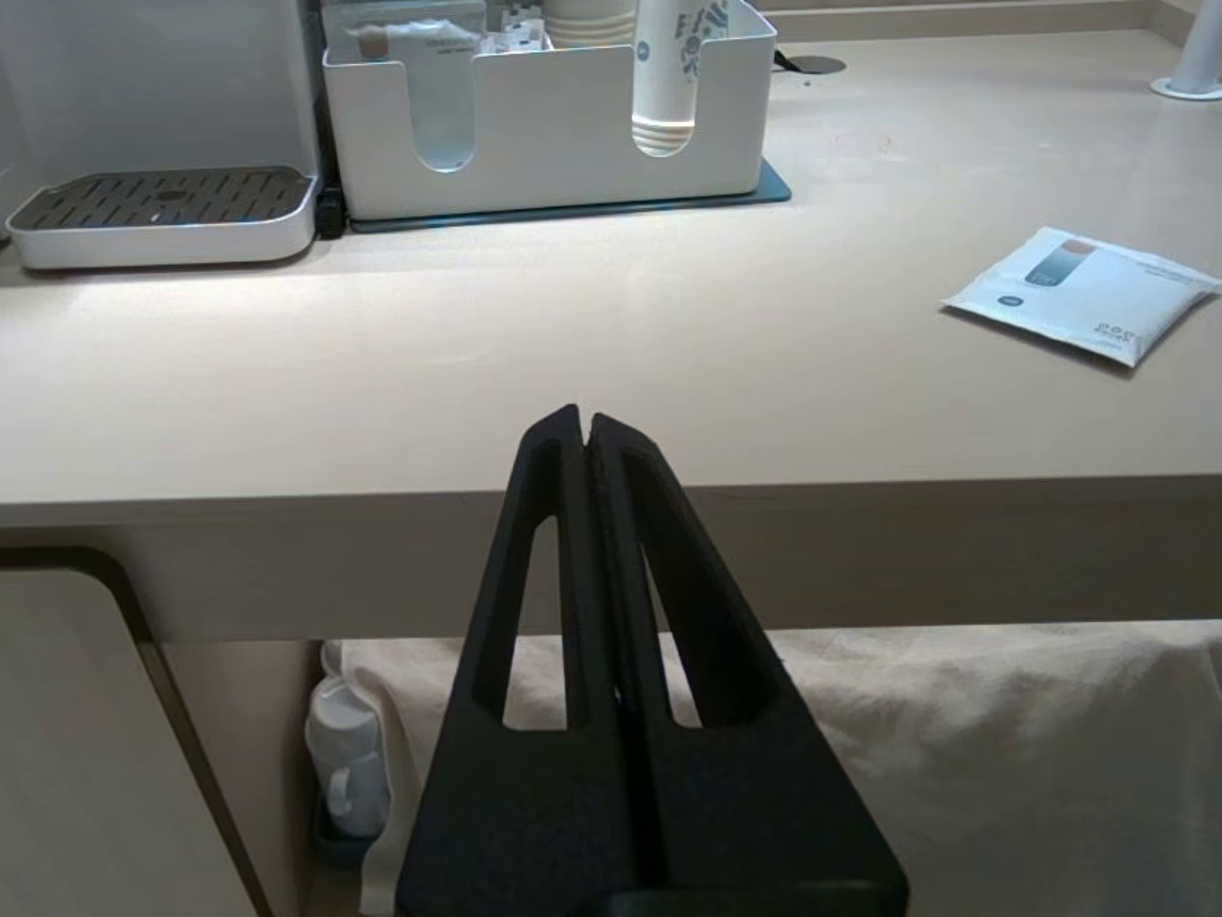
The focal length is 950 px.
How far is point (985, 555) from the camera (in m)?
0.432
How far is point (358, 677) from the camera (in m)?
0.726
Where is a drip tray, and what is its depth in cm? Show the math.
Location: (221, 212)
Edges: (7, 225), (308, 211)
Span in the image = √((308 − 7)² + (225 − 211)²) = 301 px
Actual span ≈ 18.9 cm
Distance = focal length × actual span / span in the image = 950 × 18.9 / 301 = 59.7 cm
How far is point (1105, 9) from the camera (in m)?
0.903
